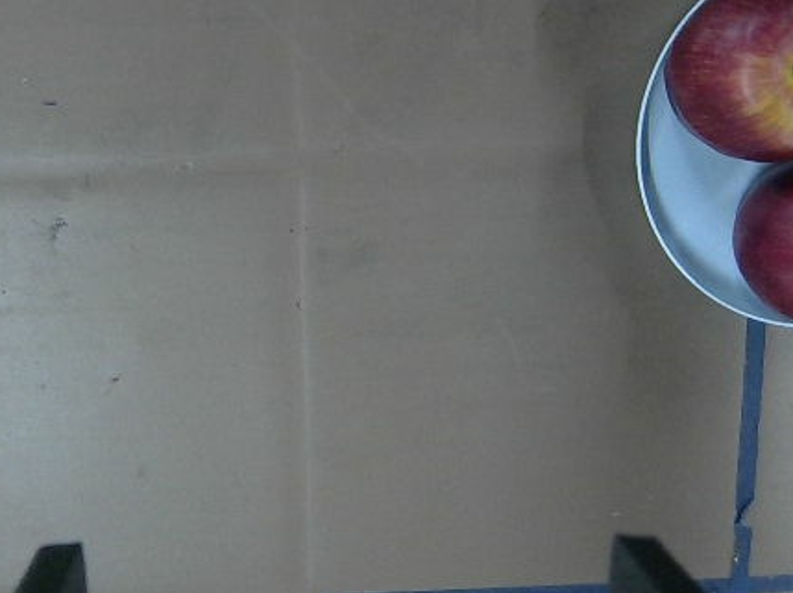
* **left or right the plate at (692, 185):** right
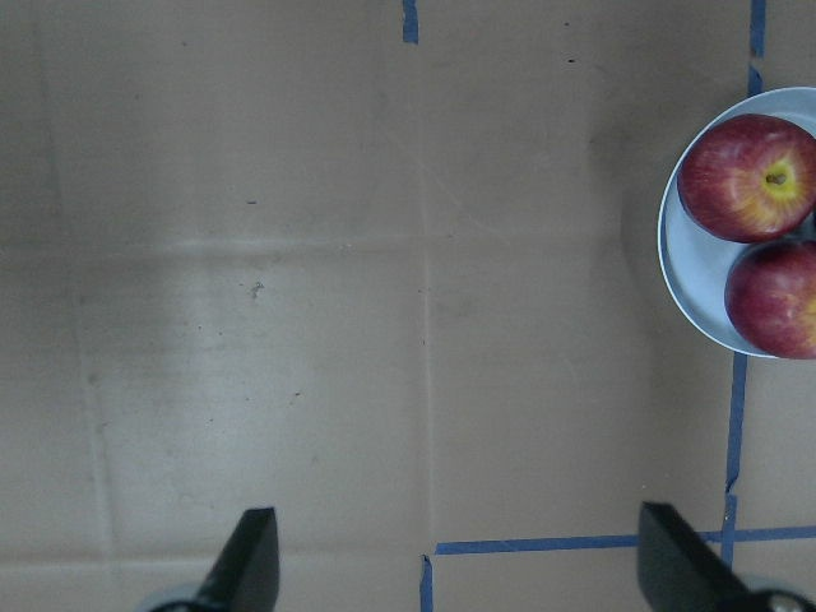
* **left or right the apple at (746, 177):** right
